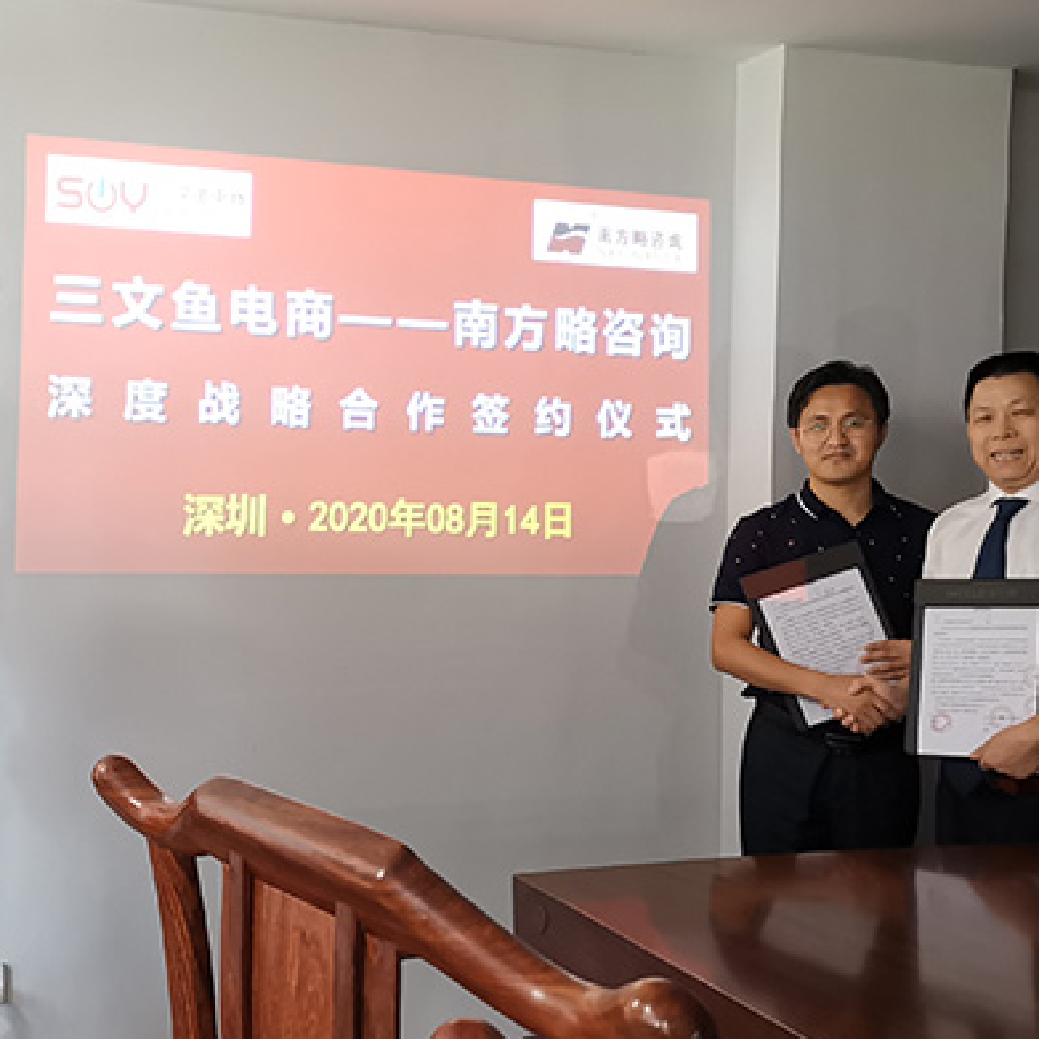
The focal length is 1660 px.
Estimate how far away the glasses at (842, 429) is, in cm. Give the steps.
Endpoints: (799, 433), (873, 423)
True size ≈ 14.8 cm
Size in the image = √((873 - 799)² + (433 - 423)²) = 75 px
Depth = focal length · true size / size in the image = 1660 · 14.8 / 75 = 327.6 cm
